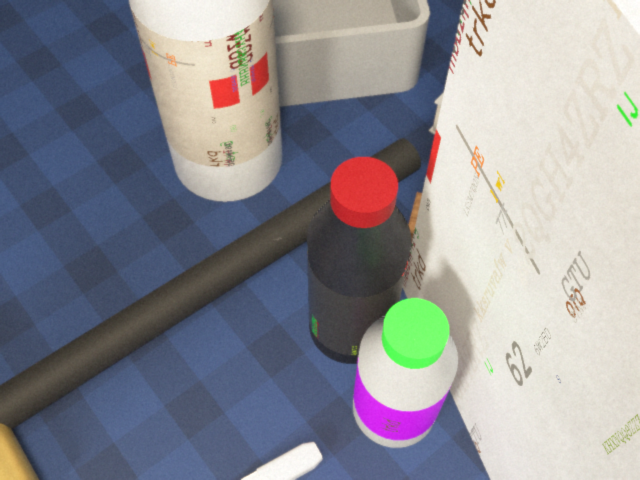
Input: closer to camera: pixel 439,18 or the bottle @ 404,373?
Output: The bottle @ 404,373
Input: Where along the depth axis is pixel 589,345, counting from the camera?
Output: 0.272 m
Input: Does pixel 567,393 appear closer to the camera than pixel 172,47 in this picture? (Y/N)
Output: Y
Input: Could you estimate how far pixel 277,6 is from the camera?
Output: 0.612 m
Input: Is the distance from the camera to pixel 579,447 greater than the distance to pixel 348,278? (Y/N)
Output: N
